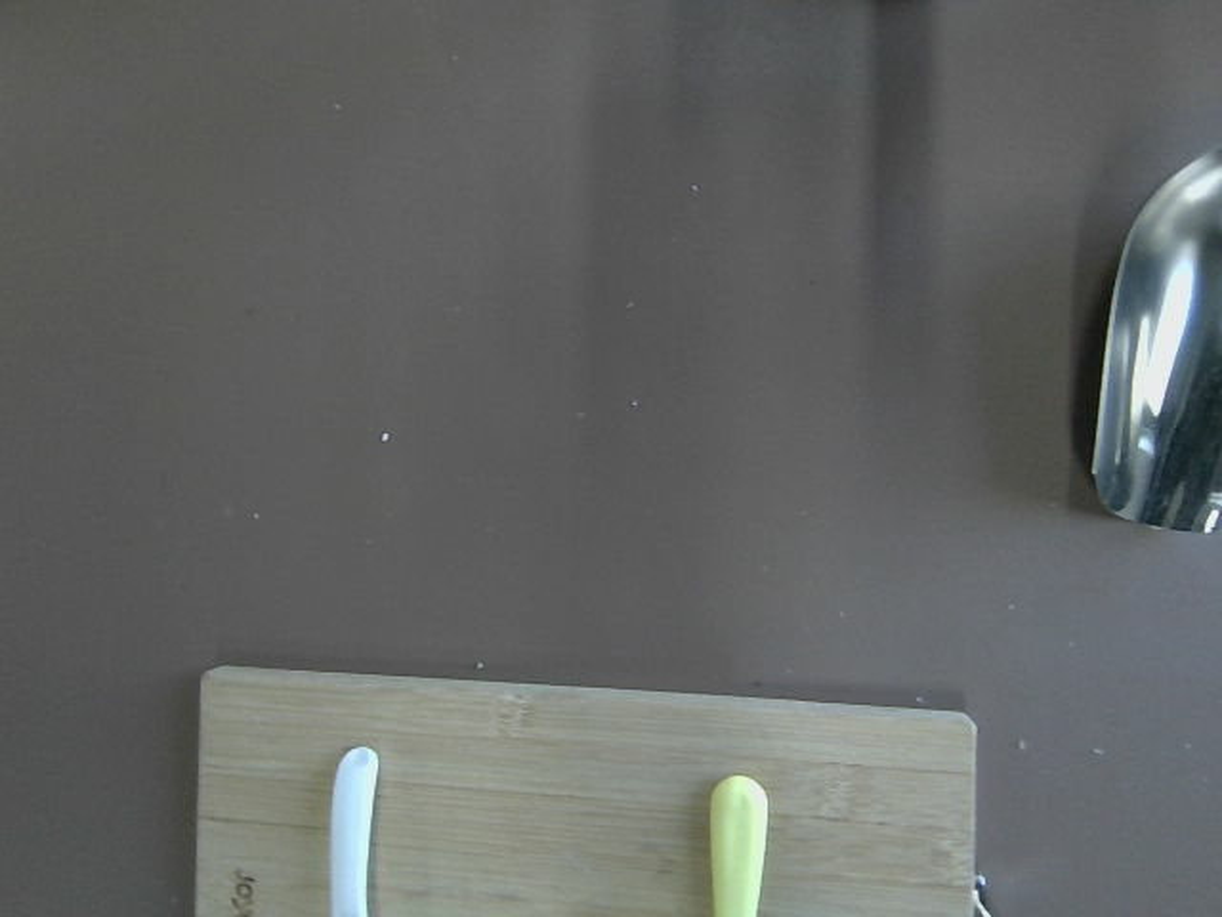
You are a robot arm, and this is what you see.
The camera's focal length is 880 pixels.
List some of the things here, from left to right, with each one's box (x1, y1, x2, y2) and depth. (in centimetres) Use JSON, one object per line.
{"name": "wooden cutting board", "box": [197, 667, 976, 917], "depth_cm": 36.8}
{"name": "white handle utensil", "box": [330, 747, 378, 917], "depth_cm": 36.7}
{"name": "yellow handle utensil", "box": [710, 776, 768, 917], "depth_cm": 34.6}
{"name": "metal scoop", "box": [1092, 149, 1222, 533], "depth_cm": 33.3}

